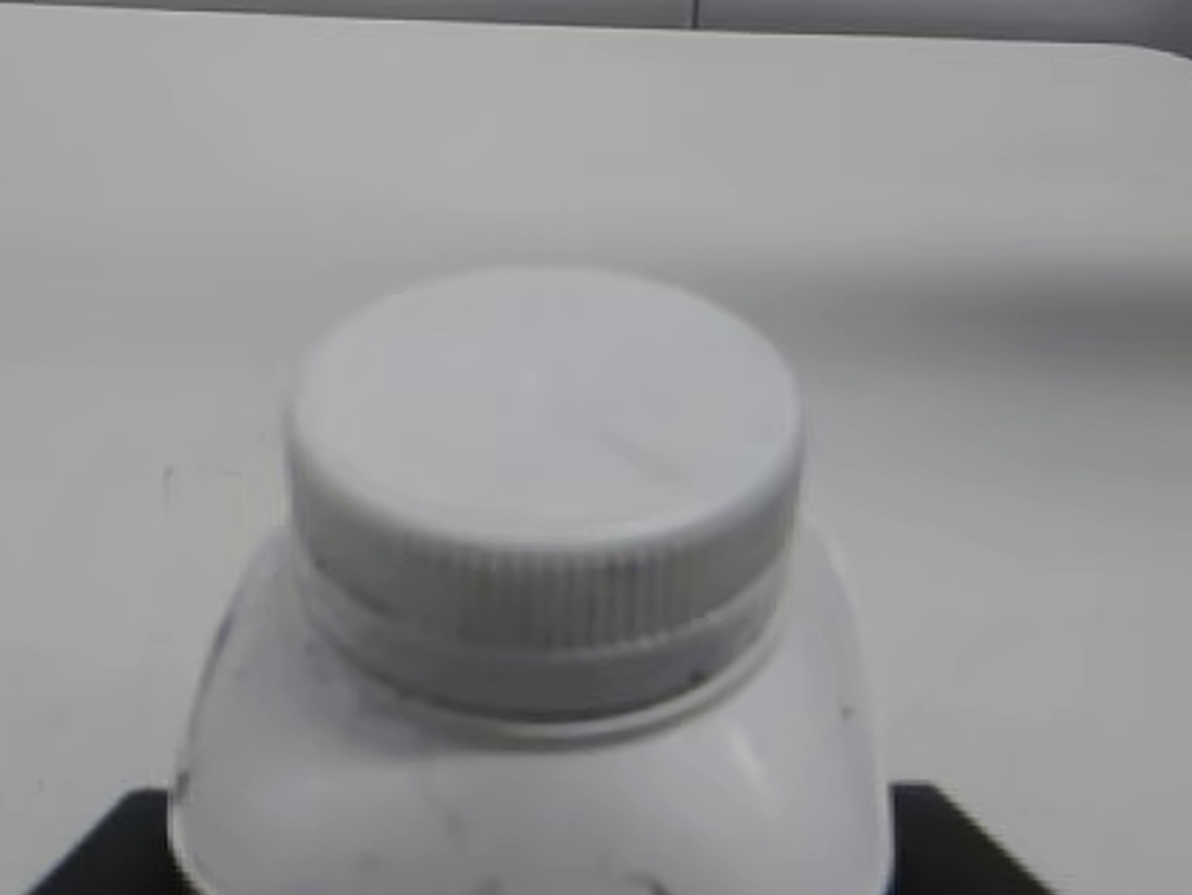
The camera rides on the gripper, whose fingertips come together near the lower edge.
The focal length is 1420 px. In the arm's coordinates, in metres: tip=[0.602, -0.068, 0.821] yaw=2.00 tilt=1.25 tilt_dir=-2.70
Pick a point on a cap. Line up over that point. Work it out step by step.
Cap: pixel (546, 483)
Where the gripper would land: (523, 852)
Gap right in the image ≈ 0.003 m
Gap up in the image ≈ -0.001 m
Image right, in the arm's axes = (cos(yaw), sin(yaw)) = (cos(2.00), sin(2.00)) = (-0.416, 0.909)
Image up, in the arm's axes = (-sin(yaw), cos(yaw)) = (-0.909, -0.416)
Move = gap right × image right + gap up × image up = 0.003 × (-0.416, 0.909) + (-0.001) × (-0.909, -0.416) = (0.000, 0.003) m
New position = tip + move = (0.602, -0.068) + (0.000, 0.003) = (0.602, -0.065) m
Distance to move = √(0.000² + 0.003²) = 0.003 m
Lined up already (within 0.02 m)? 0.003 < 0.02, so yes
